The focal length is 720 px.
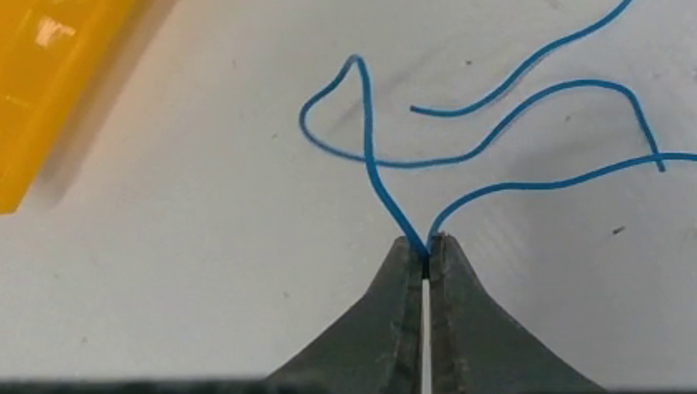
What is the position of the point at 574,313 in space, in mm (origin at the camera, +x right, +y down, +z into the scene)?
(73, 37, 227)

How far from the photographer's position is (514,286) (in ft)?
0.77

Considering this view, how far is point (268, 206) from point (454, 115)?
7.8 cm

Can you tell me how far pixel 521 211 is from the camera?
0.23 metres

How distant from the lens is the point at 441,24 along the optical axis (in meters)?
0.24

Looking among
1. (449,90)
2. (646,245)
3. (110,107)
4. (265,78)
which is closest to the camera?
(646,245)

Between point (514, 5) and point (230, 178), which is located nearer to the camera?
point (514, 5)

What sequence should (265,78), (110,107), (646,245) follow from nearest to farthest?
(646,245) → (265,78) → (110,107)

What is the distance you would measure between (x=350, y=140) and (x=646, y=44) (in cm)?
10.5

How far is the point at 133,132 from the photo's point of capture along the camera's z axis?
11.44 inches

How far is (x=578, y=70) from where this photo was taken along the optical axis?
223 mm

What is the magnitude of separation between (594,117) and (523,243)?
1.86 inches

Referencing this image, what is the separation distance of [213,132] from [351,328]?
193 millimetres

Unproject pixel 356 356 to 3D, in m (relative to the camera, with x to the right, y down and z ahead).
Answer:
(0.001, 0.018, 0.085)

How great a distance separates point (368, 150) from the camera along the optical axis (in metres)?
0.25

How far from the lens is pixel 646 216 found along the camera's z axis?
0.22 m

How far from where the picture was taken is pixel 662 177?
0.703 ft

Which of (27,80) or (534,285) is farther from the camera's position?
(27,80)

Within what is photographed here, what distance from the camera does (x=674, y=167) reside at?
213 mm

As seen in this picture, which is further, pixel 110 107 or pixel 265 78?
pixel 110 107

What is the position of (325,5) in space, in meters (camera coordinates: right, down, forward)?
(-0.009, -0.069, 0.256)

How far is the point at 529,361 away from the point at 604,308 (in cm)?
15.5

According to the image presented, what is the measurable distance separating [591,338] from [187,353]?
152 mm
